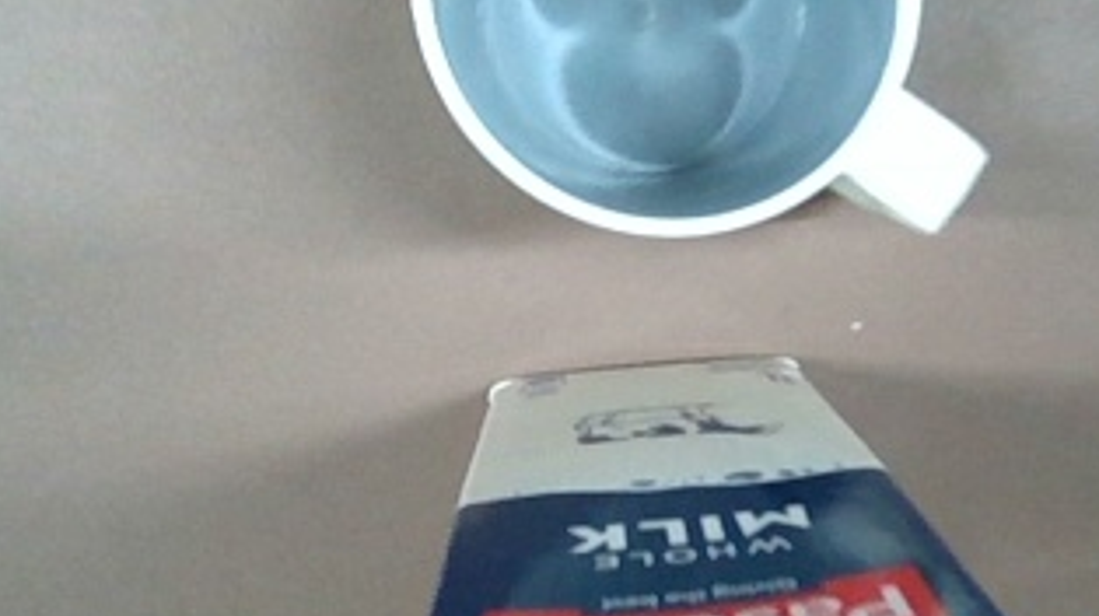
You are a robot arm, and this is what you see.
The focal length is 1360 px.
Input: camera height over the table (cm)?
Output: 32.1 cm
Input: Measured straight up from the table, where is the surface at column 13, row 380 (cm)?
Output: 0.0 cm
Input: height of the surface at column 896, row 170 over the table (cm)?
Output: 8.1 cm
